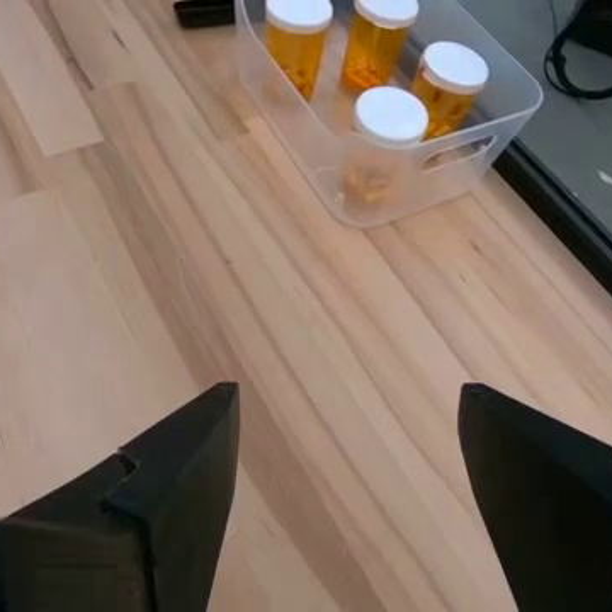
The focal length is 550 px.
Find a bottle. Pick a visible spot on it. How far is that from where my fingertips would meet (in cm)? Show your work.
Where the fingertips would meet: pixel (360, 403), depth ≈ 10.9 cm
Bottle: pixel (453, 70), depth ≈ 36.1 cm
Forward = object depth - fingertip depth = 36.1 - 10.9 = 25.2 cm
Right of the fingertips ≈ 8.5 cm
Down from the fingertips ≈ -17.6 cm
Distance = sqrt(forward^2 + right^2 + down^2) = sqrt(25.2^2 + 8.5^2 + (-17.6)^2) = 31.9 cm
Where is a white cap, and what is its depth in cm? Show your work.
Position in the image: (393, 116)
Opposite edges: (356, 116), (427, 116)
Size in the image = 427 - 356 = 71 px
Physical size ≈ 4.3 cm
Depth = focal length * physical size / size in the image = 550 * 4.3 / 71 = 33.3 cm
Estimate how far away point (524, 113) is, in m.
0.336
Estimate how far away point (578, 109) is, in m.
1.781
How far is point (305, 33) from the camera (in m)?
0.364
